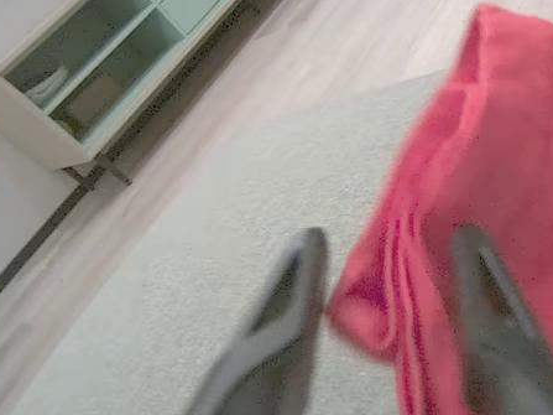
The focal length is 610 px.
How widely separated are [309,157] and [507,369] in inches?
14.20

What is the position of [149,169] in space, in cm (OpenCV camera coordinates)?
(-39.3, -12.3, 202.1)

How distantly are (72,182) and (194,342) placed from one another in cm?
198.1

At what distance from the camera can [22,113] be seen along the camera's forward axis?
75.99 inches

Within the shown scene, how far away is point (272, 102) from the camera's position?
67.25 inches

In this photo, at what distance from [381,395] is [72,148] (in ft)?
6.189

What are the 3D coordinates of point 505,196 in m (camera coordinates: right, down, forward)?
(0.038, -0.002, 0.097)

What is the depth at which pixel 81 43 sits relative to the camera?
7.039ft

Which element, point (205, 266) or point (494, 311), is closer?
point (494, 311)

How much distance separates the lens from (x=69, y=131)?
2.069m

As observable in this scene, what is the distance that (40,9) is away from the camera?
7.118 feet

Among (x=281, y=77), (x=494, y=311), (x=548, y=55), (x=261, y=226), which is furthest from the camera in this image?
(x=281, y=77)

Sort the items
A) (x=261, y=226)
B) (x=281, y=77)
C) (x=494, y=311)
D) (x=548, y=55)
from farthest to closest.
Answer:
(x=281, y=77) > (x=261, y=226) > (x=548, y=55) > (x=494, y=311)

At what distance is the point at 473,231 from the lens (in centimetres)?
8.9

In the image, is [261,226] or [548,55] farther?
[261,226]

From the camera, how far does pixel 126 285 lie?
1.648ft

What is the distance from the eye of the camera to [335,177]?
1.228ft

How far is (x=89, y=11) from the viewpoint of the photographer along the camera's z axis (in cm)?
215.5

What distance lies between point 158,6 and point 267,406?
210.1cm

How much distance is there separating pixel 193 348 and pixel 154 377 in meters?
0.031

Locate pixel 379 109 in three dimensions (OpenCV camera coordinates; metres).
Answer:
(0.070, -0.067, 0.411)

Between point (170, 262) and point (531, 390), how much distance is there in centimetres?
41.7
